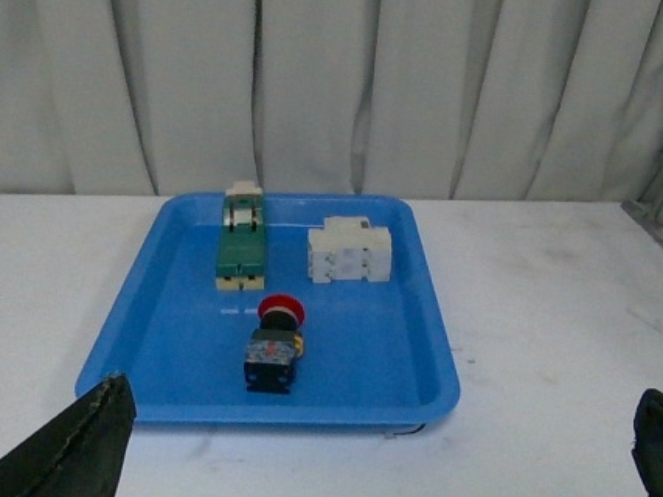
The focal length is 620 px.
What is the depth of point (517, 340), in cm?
53.5
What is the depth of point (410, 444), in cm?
43.4
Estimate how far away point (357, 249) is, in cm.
58.7
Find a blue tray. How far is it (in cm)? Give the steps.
Location: (374, 368)
Endpoints: (112, 307), (438, 312)
Apparent size = √((438 − 112)² + (312 − 307)²) = 326 px
True size ≈ 26.5 cm
Distance = focal length × true size / apparent size = 620 × 26.5 / 326 = 50.4 cm
